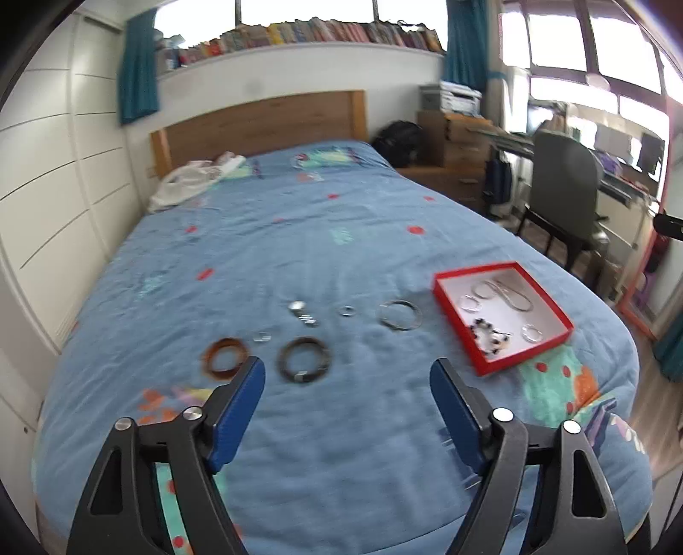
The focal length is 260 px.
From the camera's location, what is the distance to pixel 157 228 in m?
0.895

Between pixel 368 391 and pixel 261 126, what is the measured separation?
5.899 ft

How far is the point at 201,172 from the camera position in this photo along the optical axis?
119.9 cm

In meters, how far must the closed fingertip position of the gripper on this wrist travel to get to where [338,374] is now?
0.237

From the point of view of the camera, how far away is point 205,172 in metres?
1.204

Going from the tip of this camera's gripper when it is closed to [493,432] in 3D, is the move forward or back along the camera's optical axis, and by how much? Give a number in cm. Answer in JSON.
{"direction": "back", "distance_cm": 6.5}

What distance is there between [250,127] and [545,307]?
1.862 metres

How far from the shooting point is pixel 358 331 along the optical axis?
1.340 feet

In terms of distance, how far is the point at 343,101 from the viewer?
4.973ft

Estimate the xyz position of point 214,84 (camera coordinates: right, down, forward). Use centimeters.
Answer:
(-91.1, -141.1, 120.8)

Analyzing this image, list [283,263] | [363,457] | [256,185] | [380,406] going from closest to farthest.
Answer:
[363,457] → [380,406] → [283,263] → [256,185]

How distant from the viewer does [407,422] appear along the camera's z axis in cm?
29.0

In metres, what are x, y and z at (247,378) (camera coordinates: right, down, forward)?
(-0.038, 0.034, 0.092)

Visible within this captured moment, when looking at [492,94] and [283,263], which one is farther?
[492,94]

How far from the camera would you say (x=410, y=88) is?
1.576 m

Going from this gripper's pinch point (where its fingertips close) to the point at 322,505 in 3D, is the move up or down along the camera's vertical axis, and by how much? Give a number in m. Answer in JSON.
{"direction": "down", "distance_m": 0.198}

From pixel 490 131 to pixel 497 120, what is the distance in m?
0.462

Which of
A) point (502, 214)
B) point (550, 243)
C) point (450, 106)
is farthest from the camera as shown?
point (502, 214)

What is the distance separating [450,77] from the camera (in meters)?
1.499

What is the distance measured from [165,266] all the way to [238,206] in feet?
1.401

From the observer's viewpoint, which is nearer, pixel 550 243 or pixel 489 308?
pixel 489 308

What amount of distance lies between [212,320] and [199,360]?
3.59 inches

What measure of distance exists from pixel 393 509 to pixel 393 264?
17.96 inches

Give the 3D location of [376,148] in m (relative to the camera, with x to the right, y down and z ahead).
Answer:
(0.210, -1.025, 1.687)

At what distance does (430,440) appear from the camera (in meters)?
0.268

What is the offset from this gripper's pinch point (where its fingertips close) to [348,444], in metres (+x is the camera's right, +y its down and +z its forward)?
(0.001, 0.148, 0.144)

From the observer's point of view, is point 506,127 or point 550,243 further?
point 506,127
